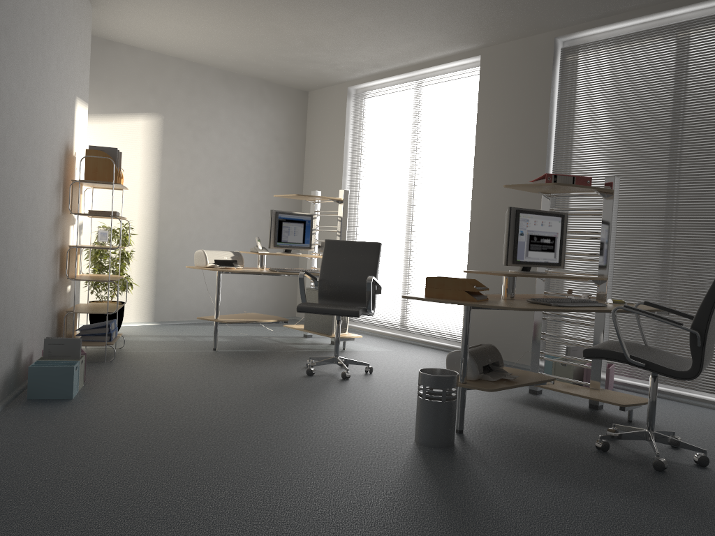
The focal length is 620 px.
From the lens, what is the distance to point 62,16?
174 inches

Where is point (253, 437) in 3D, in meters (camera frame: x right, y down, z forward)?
(-0.53, 0.86, 3.15)

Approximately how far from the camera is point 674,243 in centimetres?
469

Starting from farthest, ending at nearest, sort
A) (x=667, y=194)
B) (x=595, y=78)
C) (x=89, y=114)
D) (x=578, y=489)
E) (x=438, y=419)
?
(x=89, y=114)
(x=595, y=78)
(x=667, y=194)
(x=438, y=419)
(x=578, y=489)

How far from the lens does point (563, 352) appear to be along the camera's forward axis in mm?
5367

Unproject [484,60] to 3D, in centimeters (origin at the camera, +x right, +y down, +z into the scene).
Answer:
(123, -200, 598)

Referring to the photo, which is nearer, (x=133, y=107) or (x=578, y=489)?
(x=578, y=489)

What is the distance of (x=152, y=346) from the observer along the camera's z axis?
554 centimetres

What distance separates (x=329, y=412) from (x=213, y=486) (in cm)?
128

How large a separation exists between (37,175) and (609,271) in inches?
149

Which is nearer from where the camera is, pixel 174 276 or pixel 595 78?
pixel 595 78

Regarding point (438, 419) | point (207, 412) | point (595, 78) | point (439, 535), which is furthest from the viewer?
point (595, 78)

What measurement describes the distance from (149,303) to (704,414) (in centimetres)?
541

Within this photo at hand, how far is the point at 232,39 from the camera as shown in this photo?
6.17 m

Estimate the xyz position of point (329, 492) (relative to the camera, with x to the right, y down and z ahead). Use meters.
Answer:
(-0.11, 0.91, 2.50)

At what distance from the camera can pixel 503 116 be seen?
5.80m

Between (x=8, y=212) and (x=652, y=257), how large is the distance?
175 inches

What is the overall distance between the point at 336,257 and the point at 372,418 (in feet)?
5.92

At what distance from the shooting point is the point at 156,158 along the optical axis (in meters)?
6.82

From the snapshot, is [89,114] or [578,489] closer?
[578,489]

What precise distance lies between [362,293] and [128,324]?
10.1ft

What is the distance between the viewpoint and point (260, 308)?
784 cm

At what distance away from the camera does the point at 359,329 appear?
285 inches
